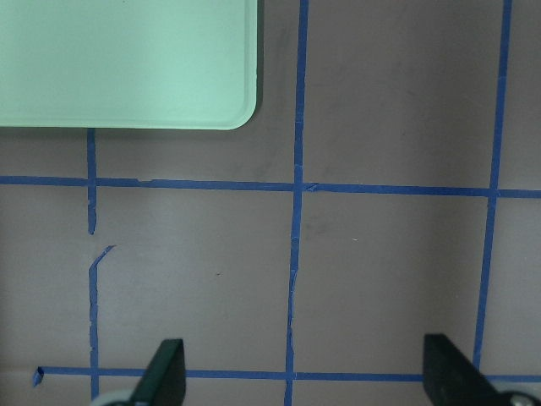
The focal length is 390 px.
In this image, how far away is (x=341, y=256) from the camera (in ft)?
1.584

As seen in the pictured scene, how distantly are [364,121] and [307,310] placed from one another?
24.1 centimetres

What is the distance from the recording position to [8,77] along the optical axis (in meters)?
0.448

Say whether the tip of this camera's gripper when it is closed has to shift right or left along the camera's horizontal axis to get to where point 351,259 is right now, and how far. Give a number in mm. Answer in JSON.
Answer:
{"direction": "right", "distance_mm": 86}

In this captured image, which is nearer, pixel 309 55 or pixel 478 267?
pixel 309 55

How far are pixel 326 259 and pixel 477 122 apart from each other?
9.57 inches

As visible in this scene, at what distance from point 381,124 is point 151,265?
1.064 feet

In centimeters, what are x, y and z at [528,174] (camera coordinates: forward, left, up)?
(47.6, -31.3, 3.6)

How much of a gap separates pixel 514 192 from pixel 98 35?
52.5 centimetres

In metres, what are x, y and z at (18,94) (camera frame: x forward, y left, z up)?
(0.450, 0.292, 0.127)

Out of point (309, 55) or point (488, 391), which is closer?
point (488, 391)

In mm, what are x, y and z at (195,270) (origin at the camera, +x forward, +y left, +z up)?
(481, 93, -81)

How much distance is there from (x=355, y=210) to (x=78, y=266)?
1.128 feet

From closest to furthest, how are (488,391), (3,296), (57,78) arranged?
(488,391), (57,78), (3,296)

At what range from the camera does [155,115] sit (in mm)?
456

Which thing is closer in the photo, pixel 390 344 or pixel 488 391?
pixel 488 391

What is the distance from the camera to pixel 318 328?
493 millimetres

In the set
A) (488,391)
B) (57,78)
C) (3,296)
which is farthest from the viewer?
(3,296)

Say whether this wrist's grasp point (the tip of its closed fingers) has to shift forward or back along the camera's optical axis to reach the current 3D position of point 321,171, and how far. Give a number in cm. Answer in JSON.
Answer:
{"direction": "forward", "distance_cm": 31.0}

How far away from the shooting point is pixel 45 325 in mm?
485

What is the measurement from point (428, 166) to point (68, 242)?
1.452 ft

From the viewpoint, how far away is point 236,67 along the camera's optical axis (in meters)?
0.452

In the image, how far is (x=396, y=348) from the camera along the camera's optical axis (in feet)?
1.634

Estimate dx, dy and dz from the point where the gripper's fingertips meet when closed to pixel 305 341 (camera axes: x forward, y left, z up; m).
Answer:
(0.334, -0.031, -0.115)

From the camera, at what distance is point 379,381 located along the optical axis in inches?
19.81

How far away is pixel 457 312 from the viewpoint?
495 mm

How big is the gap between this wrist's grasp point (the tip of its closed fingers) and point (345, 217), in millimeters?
329
